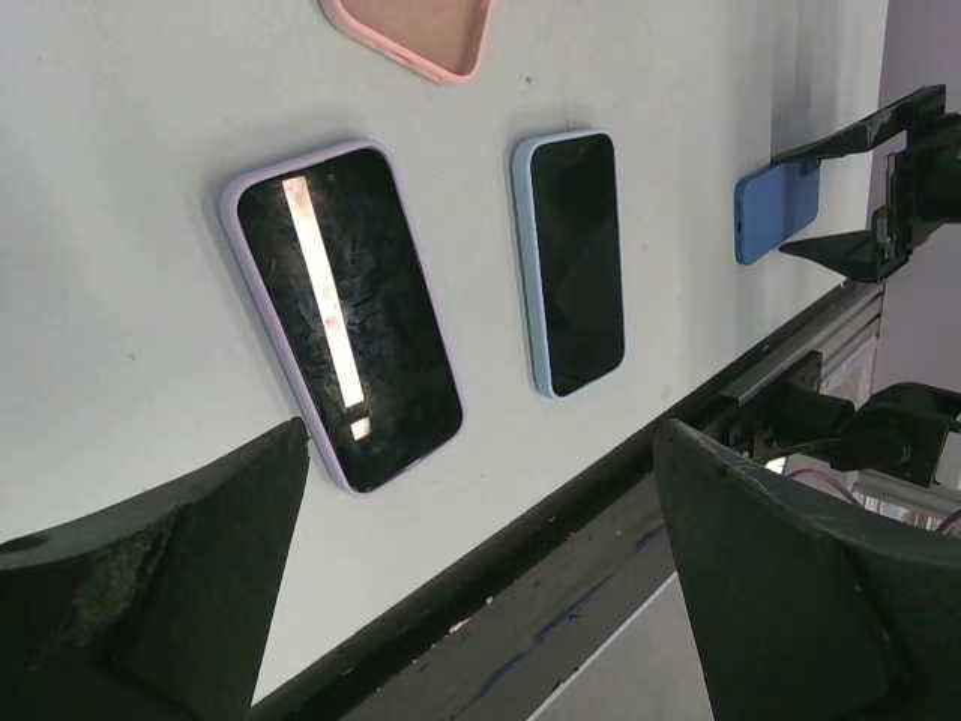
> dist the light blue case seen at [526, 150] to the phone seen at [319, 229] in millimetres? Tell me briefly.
123 millimetres
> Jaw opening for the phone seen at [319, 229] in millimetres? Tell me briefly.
About 73 millimetres, judging by the image.
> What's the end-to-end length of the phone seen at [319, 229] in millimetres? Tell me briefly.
It measures roughly 147 millimetres.
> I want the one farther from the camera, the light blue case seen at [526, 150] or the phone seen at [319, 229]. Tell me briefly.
The light blue case, it's more distant.
